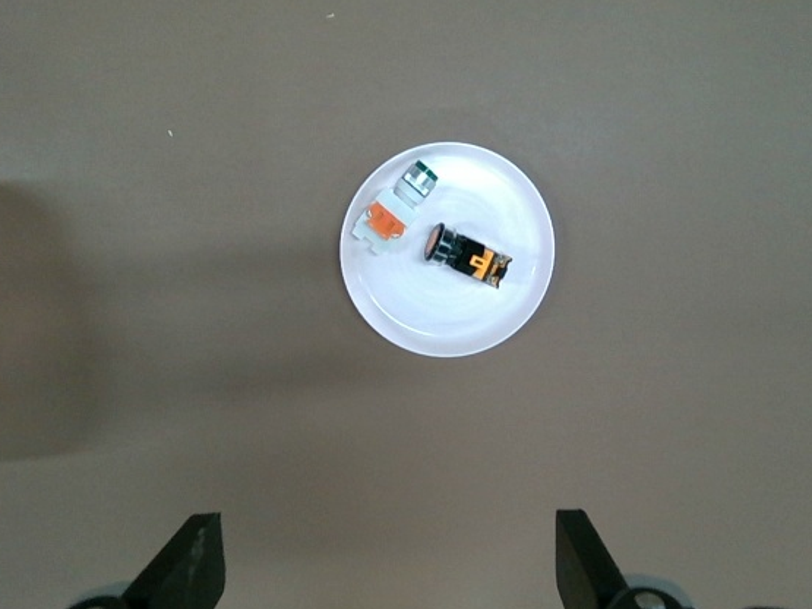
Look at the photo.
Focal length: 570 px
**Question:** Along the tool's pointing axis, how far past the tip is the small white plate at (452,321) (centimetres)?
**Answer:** 35.5 centimetres

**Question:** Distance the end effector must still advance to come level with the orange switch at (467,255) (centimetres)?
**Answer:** 31.6 centimetres

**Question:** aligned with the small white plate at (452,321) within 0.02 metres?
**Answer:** nope

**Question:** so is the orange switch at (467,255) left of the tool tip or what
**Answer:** nope

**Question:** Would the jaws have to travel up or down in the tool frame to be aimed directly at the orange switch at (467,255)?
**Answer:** up

